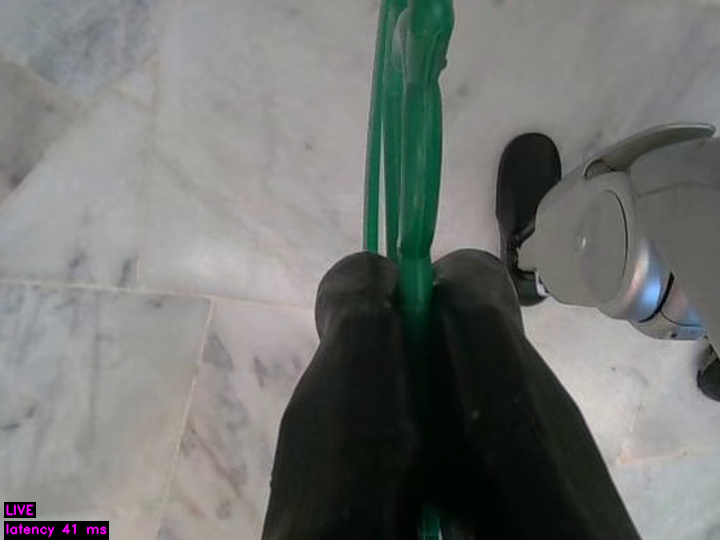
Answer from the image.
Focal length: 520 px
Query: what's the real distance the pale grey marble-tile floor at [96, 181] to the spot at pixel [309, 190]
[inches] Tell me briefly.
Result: Estimated: 10.7 inches.
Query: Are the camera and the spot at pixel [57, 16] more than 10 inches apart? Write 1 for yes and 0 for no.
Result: 1
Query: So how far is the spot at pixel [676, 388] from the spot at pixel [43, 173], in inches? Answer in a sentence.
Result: It's about 32.5 inches.
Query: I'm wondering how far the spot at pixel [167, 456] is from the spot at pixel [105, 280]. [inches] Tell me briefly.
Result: Roughly 9.7 inches in a straight line.
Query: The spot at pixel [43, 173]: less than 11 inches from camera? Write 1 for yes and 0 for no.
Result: 0
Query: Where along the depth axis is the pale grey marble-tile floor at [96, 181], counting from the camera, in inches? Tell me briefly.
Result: Looks like 25.7 inches.
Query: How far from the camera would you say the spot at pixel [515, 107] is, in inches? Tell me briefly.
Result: Somewhere near 23.0 inches.
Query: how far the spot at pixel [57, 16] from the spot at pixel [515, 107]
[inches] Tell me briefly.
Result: 22.1 inches or so.
